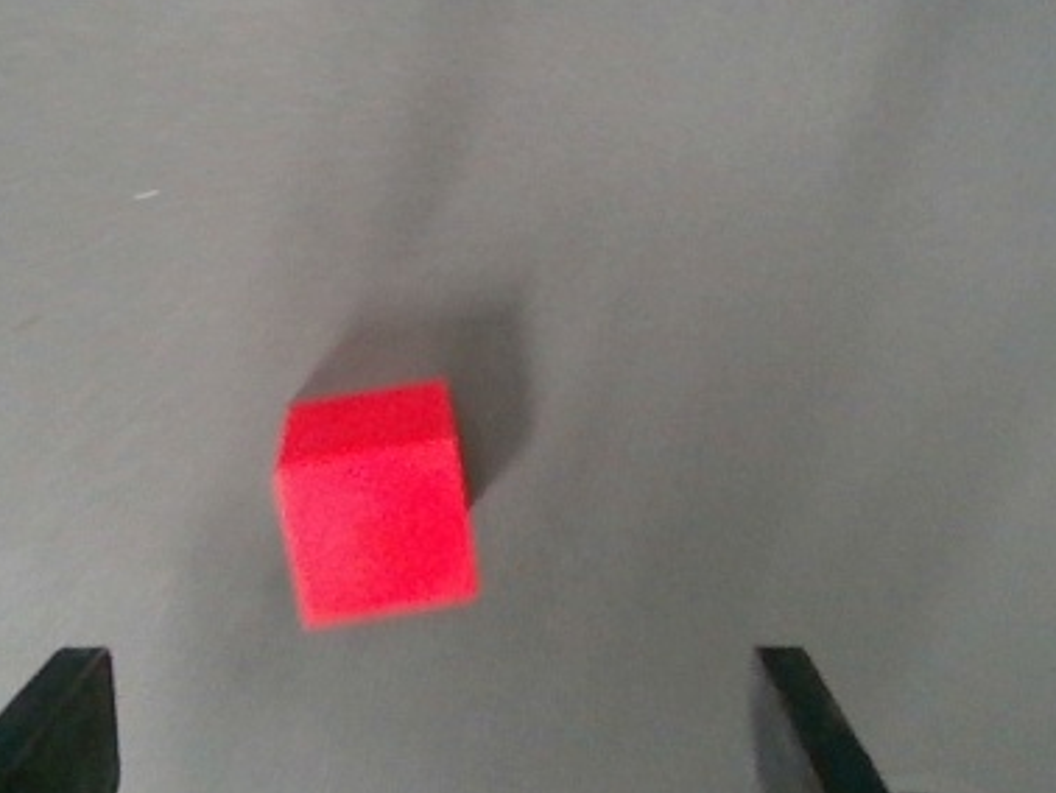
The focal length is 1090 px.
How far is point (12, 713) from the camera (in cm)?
13.0
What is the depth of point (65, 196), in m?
0.220
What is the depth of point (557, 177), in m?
0.229
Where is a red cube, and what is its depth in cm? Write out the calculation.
Location: (372, 498)
Opposite edges: (283, 518), (465, 489)
Size in the image = √((465 - 283)² + (518 - 489)²) = 184 px
Real size ≈ 3.3 cm
Depth = focal length · real size / size in the image = 1090 · 3.3 / 184 = 19.5 cm
